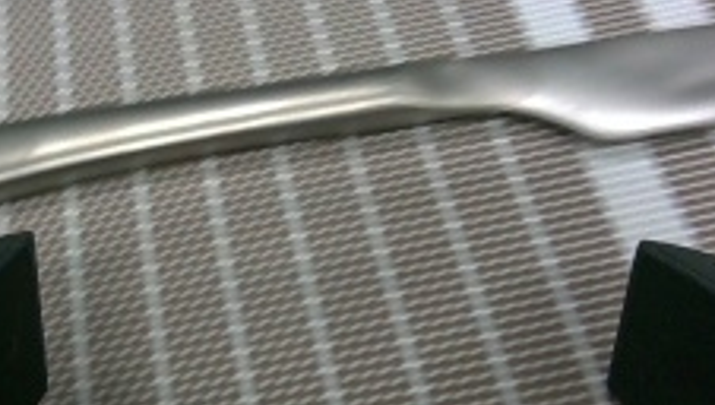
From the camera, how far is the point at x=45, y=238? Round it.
Looks like 11 cm.

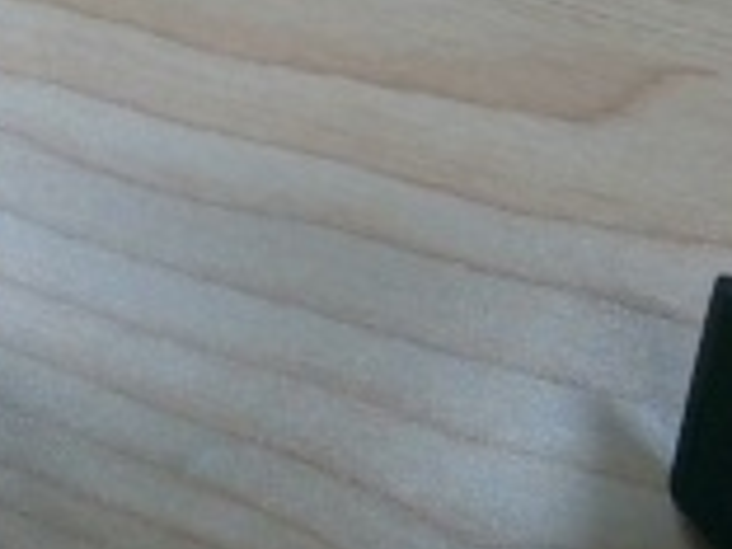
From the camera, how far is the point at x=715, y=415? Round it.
Looks like 9 cm.

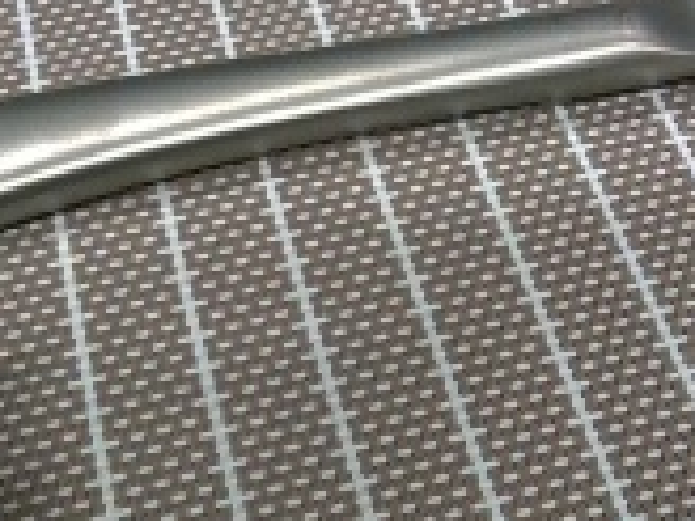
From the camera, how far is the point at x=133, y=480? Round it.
Looks like 10 cm.

